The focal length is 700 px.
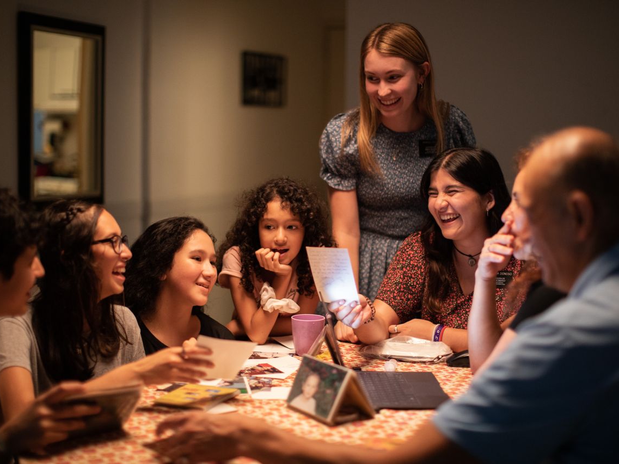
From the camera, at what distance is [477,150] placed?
2589 mm

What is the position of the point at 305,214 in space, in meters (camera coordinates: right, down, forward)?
(-0.02, -0.07, 2.70)

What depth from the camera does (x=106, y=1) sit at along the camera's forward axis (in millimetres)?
4569

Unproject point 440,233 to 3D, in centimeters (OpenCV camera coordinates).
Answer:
(50, 1, 265)

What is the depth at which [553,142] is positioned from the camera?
3.69 ft

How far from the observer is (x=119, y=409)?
153cm

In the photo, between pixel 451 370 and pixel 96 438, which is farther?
pixel 451 370

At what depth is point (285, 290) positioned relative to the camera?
8.71 ft

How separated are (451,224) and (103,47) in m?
2.93

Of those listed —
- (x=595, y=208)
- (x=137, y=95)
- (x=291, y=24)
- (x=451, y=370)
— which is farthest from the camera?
(x=291, y=24)

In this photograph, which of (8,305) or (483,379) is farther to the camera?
(8,305)

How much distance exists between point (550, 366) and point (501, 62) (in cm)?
341

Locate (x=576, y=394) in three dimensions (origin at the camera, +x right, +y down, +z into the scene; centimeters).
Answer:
(39, 24, 102)

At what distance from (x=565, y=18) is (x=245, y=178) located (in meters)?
3.00

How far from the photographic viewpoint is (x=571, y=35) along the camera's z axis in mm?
3963

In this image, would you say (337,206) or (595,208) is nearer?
(595,208)

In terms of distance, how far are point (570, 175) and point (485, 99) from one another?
3.25 meters

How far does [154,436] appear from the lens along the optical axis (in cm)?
155

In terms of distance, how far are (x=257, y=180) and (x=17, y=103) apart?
2541mm

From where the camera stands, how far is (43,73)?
4107 millimetres

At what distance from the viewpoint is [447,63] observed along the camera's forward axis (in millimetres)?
4253

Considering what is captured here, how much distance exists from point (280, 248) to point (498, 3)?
93.5 inches

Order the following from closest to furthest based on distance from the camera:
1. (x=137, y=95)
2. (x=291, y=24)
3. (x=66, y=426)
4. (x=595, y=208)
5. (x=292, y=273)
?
(x=595, y=208) → (x=66, y=426) → (x=292, y=273) → (x=137, y=95) → (x=291, y=24)
